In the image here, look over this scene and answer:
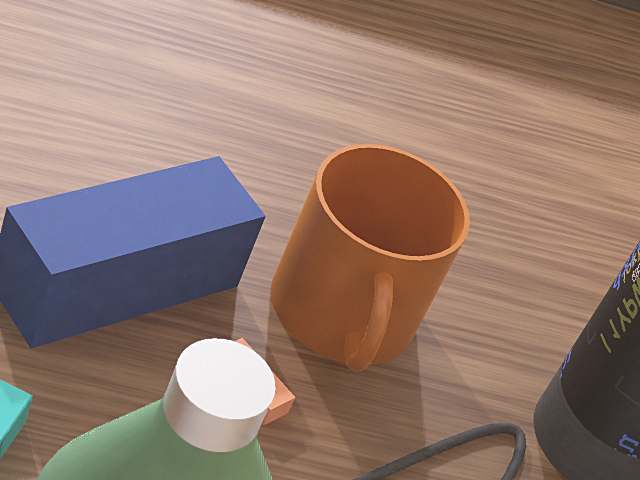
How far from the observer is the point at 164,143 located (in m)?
1.004

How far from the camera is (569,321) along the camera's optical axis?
3.294ft

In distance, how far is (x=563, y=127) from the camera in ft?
3.766

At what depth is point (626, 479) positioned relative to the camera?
2.935 feet

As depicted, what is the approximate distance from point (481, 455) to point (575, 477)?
55 mm

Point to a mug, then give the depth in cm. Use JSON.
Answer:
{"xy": [359, 275], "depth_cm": 87.2}

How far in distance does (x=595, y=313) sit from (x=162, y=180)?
0.252 m

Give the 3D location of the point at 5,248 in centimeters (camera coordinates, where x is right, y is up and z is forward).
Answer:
(-16.8, -0.5, 85.2)

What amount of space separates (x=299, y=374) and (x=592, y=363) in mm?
164

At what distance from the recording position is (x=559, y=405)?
2.961 feet

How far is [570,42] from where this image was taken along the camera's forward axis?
1.229 metres

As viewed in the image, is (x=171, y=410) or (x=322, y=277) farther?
(x=322, y=277)

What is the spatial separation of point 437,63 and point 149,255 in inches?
14.70

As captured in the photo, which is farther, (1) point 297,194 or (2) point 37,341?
(1) point 297,194

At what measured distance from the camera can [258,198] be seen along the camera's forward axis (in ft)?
3.265

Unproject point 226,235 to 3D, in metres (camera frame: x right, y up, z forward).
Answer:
(-0.052, 0.003, 0.887)

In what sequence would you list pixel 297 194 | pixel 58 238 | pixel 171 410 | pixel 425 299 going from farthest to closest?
pixel 297 194 → pixel 425 299 → pixel 58 238 → pixel 171 410

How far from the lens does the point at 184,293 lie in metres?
0.907
